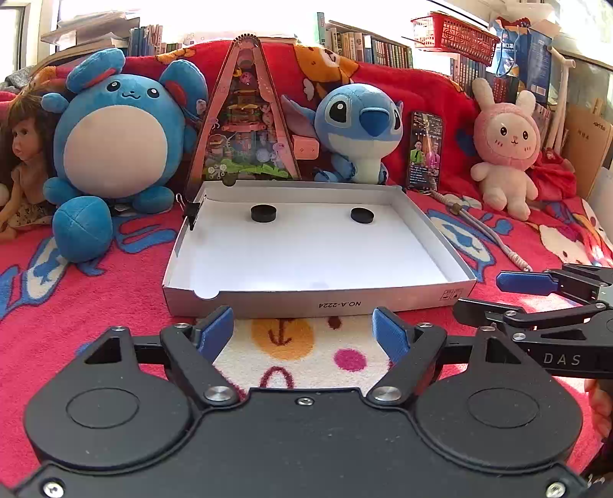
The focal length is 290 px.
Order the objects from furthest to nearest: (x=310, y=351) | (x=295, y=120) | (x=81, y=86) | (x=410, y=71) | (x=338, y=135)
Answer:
1. (x=410, y=71)
2. (x=295, y=120)
3. (x=338, y=135)
4. (x=81, y=86)
5. (x=310, y=351)

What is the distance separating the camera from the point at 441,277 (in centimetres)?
30.9

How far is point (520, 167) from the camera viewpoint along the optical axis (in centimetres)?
47.8

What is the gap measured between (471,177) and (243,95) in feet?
1.618

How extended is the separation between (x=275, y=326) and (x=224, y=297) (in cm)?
5.0

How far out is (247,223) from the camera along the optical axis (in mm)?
360

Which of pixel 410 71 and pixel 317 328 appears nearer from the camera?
pixel 317 328

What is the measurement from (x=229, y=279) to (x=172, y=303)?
0.222 ft

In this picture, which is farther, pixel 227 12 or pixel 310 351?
pixel 227 12

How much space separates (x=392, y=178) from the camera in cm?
54.1

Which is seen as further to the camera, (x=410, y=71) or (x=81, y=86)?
(x=410, y=71)

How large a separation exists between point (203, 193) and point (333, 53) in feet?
1.115

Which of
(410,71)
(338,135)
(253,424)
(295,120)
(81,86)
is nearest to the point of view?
(253,424)

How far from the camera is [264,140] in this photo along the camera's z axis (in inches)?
15.45

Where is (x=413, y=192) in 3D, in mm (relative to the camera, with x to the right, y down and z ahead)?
(210, -95, 522)

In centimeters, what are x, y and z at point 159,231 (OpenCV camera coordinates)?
(-18.3, -1.3, 32.8)

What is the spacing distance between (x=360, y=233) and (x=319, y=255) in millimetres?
79

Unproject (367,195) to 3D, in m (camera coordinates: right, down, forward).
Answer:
(0.099, -0.071, 0.436)

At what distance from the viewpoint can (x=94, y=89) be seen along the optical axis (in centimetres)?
26.0

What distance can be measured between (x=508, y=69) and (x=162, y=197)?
2.808ft

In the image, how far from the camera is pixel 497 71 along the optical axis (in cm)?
53.2

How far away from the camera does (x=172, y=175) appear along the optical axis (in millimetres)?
378

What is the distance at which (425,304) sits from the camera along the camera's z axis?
0.260 metres
